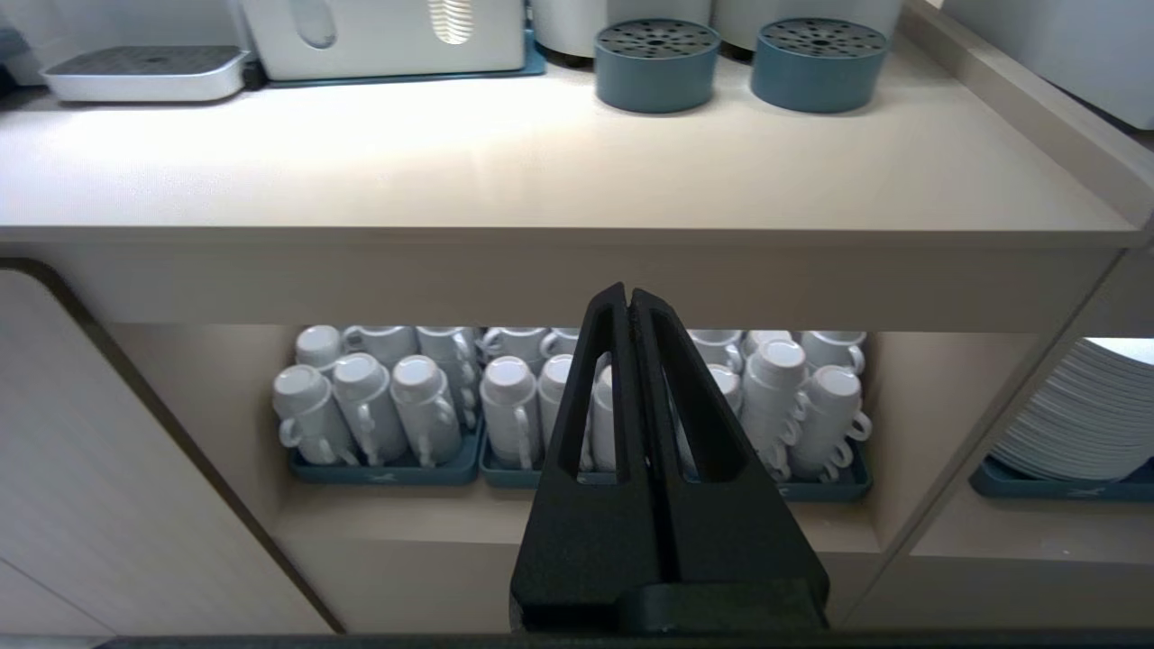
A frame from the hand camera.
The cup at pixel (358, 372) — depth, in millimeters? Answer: roughly 767mm
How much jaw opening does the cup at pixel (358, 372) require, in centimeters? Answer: roughly 6.6cm
